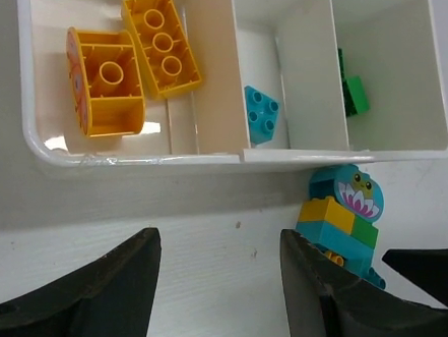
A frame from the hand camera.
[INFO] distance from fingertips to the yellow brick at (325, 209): 17.5 cm
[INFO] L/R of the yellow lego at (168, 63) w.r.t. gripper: Left
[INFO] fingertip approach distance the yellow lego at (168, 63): 14.9 cm
